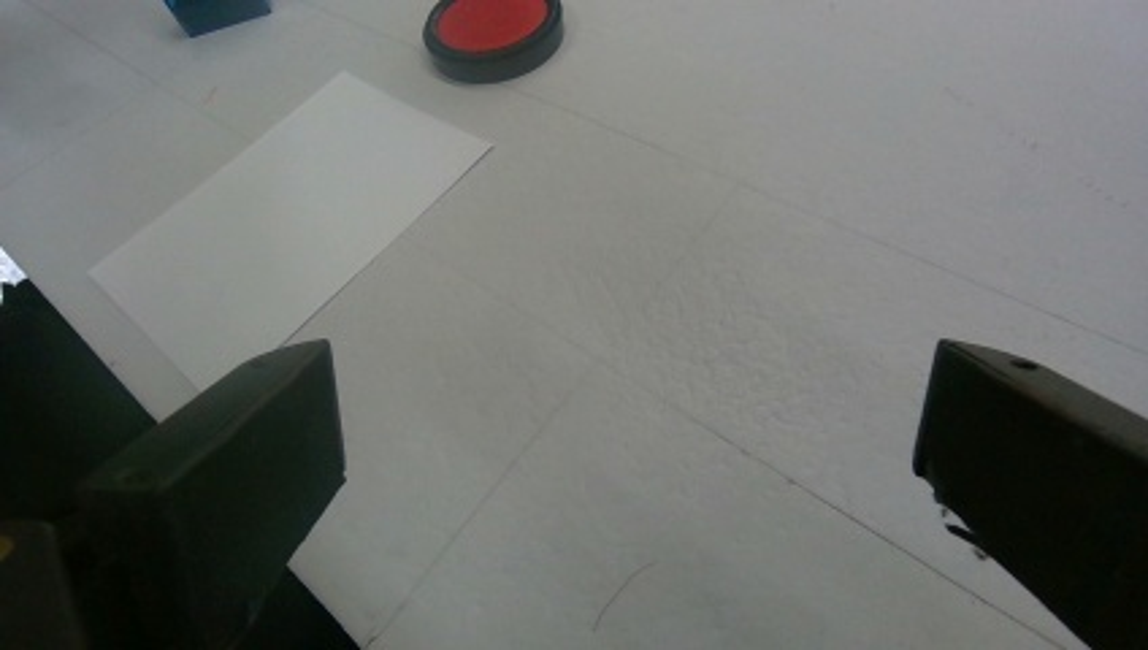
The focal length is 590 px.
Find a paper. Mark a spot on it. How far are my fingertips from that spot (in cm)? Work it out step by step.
Where the fingertips would meet: at (619, 358), depth: about 11.2 cm
Paper: at (226, 274), depth: about 23.8 cm
Forward = object depth - fingertip depth = 23.8 - 11.2 = 12.6 cm
Right of the fingertips: about -15.0 cm
Down from the fingertips: about -2.6 cm
Total distance = sqrt(forward^2 + right^2 + down^2) = sqrt(12.6^2 + (-15.0)^2 + (-2.6)^2) = 19.8 cm
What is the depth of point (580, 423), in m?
0.185
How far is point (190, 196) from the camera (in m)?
0.265
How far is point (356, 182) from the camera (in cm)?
25.5
